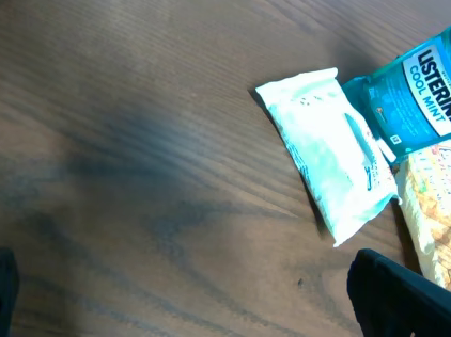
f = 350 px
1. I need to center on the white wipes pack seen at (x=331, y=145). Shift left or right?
The white wipes pack seen at (x=331, y=145)? right.
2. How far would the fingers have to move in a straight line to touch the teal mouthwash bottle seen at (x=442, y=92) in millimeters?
About 224 mm.
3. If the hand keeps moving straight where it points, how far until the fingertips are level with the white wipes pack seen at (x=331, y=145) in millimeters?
Looks like 142 mm.
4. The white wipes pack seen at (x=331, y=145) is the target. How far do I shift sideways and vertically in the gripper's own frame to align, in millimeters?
Move the gripper 104 mm right and 31 mm down.
